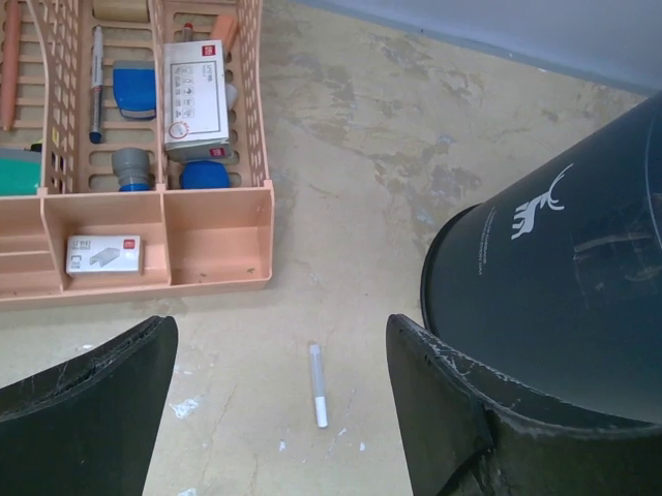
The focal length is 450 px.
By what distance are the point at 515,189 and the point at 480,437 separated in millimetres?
324

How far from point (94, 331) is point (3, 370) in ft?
0.237

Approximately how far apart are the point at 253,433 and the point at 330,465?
0.236 feet

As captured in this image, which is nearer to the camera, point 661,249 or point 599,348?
point 661,249

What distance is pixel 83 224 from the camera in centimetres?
34.3

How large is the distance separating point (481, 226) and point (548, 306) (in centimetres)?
10.3

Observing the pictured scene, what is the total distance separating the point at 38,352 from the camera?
0.342 m

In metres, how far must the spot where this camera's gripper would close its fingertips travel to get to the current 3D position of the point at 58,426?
0.081

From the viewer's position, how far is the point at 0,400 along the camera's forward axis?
0.073 metres

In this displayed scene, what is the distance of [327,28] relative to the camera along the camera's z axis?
1.700 ft

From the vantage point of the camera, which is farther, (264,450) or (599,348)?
(264,450)

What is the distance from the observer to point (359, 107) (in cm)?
49.7

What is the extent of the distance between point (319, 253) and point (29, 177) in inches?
10.21

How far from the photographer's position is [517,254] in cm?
32.5

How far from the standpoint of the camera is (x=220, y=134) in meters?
0.370

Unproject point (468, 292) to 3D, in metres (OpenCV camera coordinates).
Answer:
(0.114, 0.038, 0.382)

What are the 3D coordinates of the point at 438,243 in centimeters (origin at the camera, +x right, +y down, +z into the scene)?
(10.8, -0.5, 46.2)

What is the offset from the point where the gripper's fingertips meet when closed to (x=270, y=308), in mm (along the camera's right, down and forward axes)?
(-39, 30, 258)

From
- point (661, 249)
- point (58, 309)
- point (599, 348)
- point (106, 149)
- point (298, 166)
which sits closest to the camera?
point (661, 249)

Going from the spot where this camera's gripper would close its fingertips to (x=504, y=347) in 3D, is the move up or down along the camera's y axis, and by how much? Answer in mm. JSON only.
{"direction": "down", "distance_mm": 52}

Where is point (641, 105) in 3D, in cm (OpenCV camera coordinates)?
(18.4, -8.5, 27.6)

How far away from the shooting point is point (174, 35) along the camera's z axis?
457mm

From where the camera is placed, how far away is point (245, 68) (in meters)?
0.438

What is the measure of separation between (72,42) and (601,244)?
45.6 centimetres

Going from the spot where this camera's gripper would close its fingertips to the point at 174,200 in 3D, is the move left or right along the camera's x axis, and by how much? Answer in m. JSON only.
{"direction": "left", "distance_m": 0.103}

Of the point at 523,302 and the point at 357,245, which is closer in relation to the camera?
the point at 523,302

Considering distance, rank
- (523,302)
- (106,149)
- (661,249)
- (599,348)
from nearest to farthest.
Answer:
(661,249)
(599,348)
(523,302)
(106,149)
